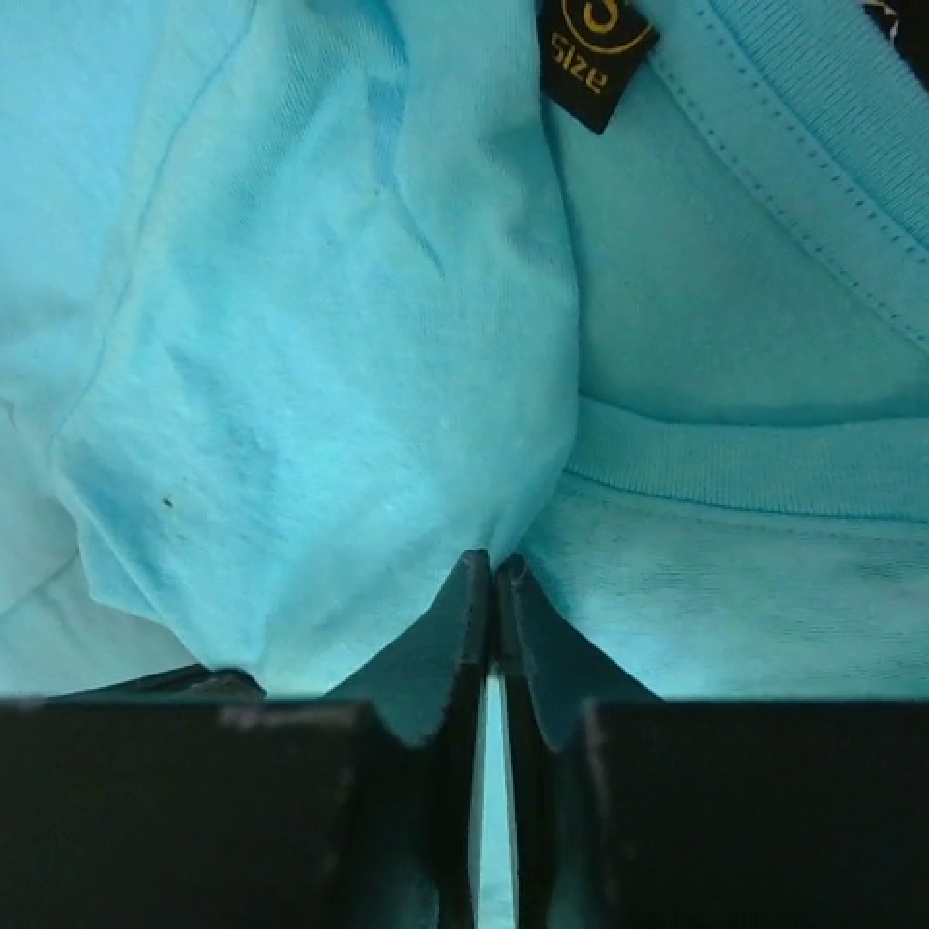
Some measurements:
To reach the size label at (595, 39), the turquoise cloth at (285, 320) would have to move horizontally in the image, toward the right.
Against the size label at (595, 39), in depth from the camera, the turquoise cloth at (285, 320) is farther.
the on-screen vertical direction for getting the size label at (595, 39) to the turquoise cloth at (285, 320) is down
